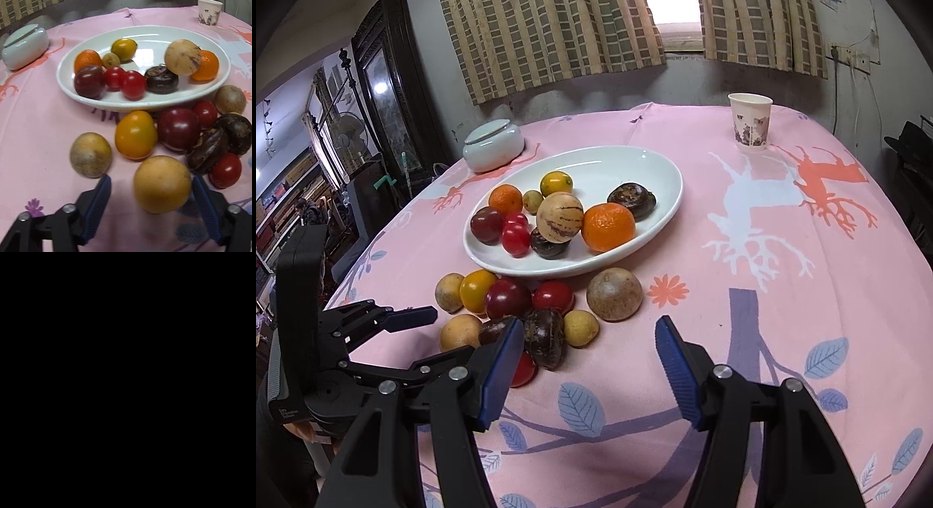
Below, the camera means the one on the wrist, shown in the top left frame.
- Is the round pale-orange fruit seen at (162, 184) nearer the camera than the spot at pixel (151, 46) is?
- Yes.
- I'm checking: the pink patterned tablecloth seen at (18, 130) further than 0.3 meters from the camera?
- No.
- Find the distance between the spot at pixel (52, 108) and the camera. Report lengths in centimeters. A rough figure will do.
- 21 centimeters.
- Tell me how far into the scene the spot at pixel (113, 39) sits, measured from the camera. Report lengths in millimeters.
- 295 millimeters.
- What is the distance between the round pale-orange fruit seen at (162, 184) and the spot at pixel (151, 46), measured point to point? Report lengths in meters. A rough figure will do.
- 0.26 meters.
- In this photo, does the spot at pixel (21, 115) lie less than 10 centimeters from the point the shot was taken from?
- No.
